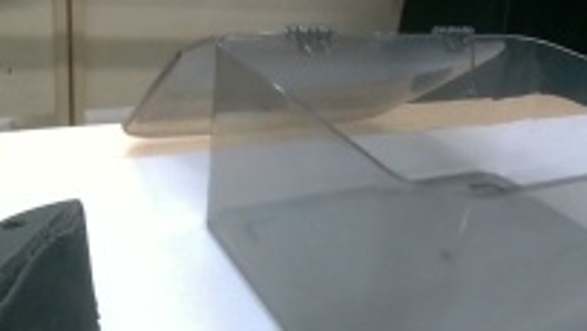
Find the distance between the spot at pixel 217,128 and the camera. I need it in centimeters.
29.1 cm, roughly.
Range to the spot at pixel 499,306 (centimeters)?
22.1 cm or so.
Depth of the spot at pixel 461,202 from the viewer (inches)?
Depth: 7.2 in.
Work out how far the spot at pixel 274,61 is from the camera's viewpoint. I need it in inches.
12.8 in.
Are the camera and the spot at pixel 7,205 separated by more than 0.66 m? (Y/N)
N
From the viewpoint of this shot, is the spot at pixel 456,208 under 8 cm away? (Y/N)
N
